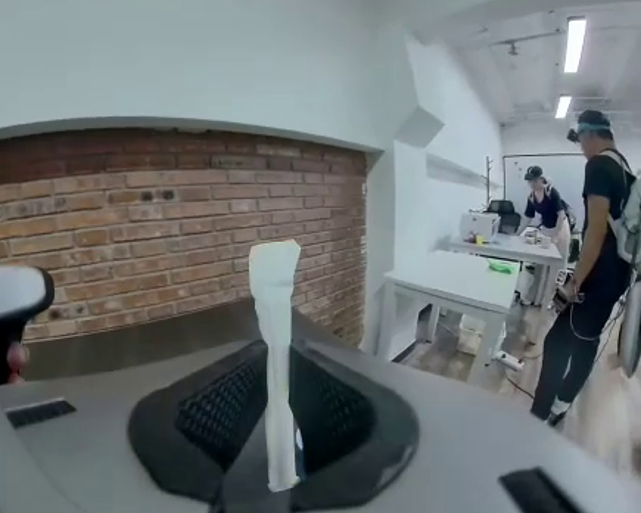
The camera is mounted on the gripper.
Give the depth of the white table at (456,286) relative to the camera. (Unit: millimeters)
936 millimetres
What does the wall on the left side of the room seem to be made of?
It seems to be made of brick.
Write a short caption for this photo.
Gripper view of a workroom with two people
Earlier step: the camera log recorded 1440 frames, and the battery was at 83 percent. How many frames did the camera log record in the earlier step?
The camera log recorded 1440 frames.
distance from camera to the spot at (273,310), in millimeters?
108 millimetres
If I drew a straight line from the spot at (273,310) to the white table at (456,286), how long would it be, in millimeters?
1039 millimetres
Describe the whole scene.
A wrist or gripper camera looks out over a grey surface with a black part holding up a pale, strip-like piece in the middle. Behind it is a recessed wall on the left, and on the right is a bright room with white tables. Two people wearing headgear are in that room, one standing nearby and one farther back at a table.
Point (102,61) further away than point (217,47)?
nope
